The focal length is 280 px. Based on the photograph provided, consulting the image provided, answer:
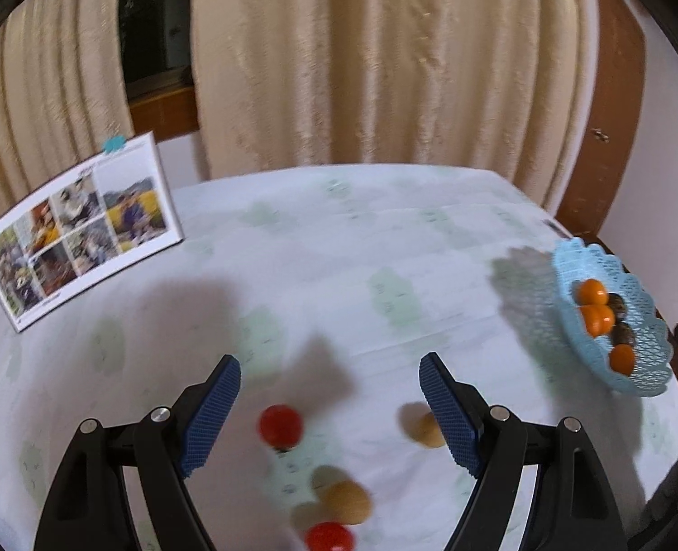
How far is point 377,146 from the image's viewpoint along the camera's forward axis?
2.235 feet

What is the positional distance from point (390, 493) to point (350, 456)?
0.121ft

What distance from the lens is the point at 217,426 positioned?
8.0cm

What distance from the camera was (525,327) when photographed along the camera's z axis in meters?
0.223

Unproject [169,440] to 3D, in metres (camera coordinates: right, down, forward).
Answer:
(-0.048, 0.047, 0.058)

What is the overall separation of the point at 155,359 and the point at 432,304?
0.811 ft

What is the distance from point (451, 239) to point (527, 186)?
0.742 meters

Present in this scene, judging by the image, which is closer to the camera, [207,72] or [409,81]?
[207,72]

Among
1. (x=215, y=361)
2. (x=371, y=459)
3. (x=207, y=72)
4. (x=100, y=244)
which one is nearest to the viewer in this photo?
(x=371, y=459)

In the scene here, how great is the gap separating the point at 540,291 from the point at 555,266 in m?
0.064

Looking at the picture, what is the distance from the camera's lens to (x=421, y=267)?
0.278 metres

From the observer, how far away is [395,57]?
1.650 ft

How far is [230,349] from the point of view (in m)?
0.202

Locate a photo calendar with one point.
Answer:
(79, 229)

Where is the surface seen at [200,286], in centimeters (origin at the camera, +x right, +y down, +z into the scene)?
(-13.5, 1.0, 24.8)

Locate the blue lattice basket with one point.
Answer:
(603, 270)

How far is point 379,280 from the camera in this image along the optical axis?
263mm

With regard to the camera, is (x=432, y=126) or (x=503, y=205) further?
(x=432, y=126)

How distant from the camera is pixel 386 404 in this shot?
17.6 centimetres
